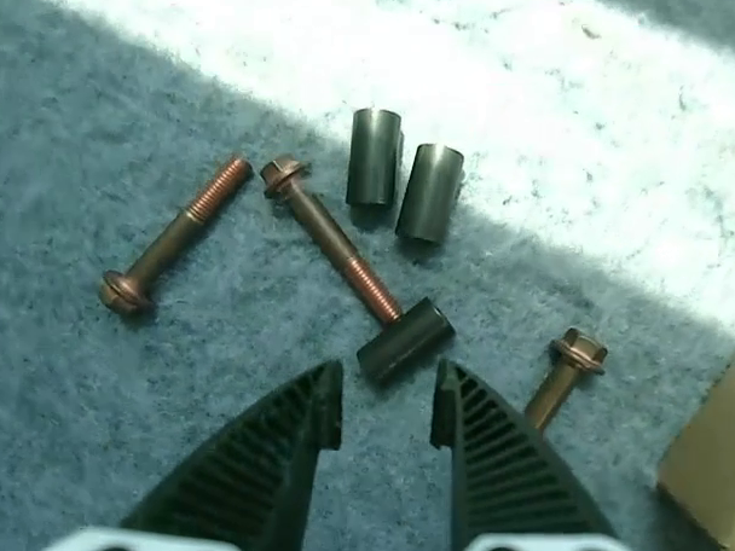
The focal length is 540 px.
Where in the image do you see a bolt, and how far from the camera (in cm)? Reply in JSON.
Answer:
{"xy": [328, 236], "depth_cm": 20.2}

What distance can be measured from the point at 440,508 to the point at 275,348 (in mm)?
88

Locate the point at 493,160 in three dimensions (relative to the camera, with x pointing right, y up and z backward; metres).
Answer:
(0.048, 0.044, -0.204)

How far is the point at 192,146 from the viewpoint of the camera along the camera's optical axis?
217mm

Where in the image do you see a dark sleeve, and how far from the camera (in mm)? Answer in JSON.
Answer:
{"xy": [404, 340], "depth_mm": 194}

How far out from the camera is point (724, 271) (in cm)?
19.5

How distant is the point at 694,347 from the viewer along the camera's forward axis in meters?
0.196

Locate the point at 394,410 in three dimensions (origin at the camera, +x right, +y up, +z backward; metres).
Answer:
(0.010, -0.052, -0.208)

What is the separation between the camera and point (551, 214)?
0.202 m

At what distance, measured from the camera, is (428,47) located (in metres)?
0.208

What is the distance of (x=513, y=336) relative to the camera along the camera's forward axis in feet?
0.667

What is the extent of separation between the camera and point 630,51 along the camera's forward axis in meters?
0.199

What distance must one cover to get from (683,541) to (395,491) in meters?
0.107

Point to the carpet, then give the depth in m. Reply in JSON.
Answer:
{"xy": [128, 387], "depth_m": 0.220}

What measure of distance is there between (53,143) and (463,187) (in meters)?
0.164

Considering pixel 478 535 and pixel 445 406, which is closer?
pixel 478 535

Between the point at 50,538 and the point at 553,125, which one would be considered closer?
the point at 553,125

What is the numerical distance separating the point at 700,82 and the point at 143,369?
237 mm

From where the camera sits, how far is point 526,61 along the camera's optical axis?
0.204 metres

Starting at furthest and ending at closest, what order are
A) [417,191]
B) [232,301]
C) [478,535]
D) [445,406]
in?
[232,301]
[417,191]
[445,406]
[478,535]
